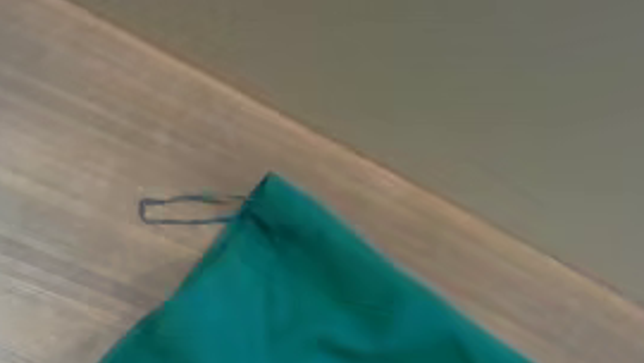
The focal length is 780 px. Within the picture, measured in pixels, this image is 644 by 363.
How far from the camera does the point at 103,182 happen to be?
0.64 m

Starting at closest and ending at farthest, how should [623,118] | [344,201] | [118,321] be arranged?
1. [118,321]
2. [623,118]
3. [344,201]

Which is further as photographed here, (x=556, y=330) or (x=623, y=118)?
(x=556, y=330)

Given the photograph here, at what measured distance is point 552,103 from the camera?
65.9cm

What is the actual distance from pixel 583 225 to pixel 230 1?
389 millimetres

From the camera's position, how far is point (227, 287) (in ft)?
2.06

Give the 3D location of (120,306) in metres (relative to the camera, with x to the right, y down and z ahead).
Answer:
(-0.158, 0.098, 0.589)

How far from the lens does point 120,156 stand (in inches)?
25.88

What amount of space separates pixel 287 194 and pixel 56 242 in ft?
0.67

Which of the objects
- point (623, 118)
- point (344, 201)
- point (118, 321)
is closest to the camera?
point (118, 321)

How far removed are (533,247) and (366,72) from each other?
26.2 centimetres

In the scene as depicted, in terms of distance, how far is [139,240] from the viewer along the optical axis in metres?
0.62

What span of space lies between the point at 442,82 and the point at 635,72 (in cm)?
14.5

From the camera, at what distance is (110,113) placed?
0.68m

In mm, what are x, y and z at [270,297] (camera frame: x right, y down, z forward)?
(-44, 98, 646)

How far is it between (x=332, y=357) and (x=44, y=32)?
15.09 inches

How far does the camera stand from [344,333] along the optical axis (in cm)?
65.4

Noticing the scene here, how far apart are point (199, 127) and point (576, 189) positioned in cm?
34.5

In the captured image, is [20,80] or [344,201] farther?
[344,201]

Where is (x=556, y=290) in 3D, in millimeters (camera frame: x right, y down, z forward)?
(231, 109, 788)

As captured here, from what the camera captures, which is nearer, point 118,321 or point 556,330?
point 118,321

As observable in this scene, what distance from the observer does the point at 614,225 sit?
75.0 centimetres

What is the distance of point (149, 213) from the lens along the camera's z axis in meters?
0.64
